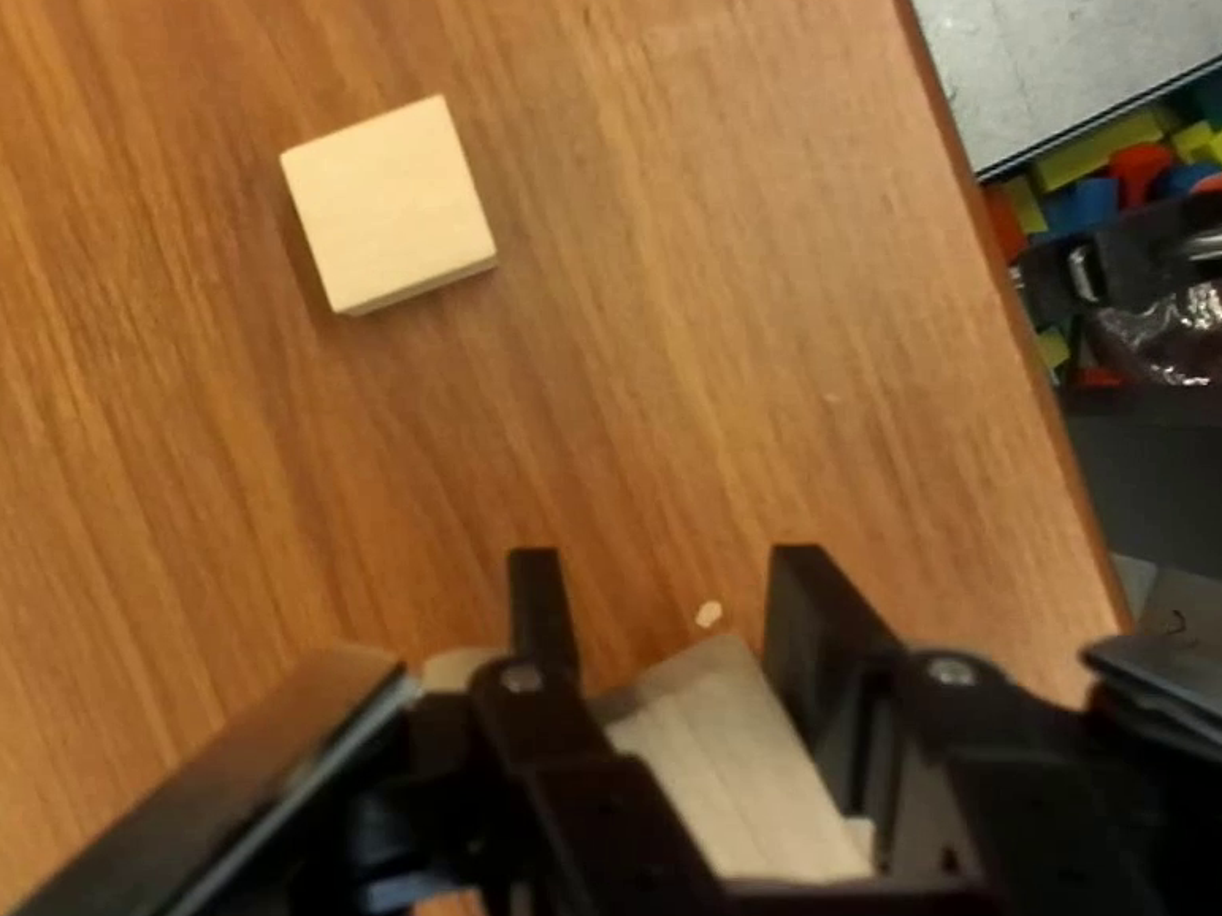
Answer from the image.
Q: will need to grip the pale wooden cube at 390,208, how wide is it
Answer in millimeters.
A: 31
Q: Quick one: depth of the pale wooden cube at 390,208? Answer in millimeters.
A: 206
